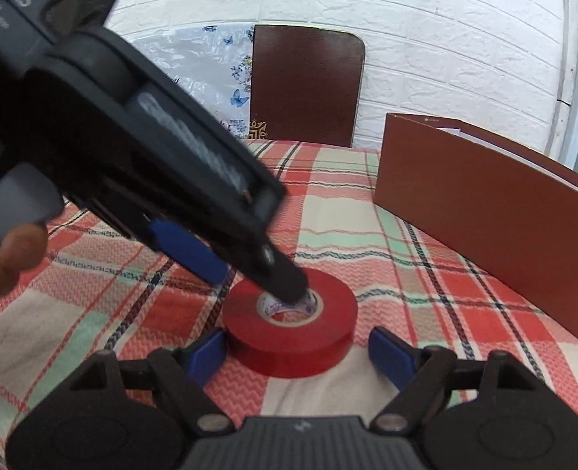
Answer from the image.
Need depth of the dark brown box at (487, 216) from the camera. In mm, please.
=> about 215 millimetres
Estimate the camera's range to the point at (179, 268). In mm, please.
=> about 205 millimetres
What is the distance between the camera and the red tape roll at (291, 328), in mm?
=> about 126 millimetres
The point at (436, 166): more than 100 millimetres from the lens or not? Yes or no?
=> yes
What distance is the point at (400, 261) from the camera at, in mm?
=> about 229 millimetres
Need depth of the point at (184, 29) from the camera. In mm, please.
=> about 487 millimetres
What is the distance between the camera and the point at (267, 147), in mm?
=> about 498 millimetres
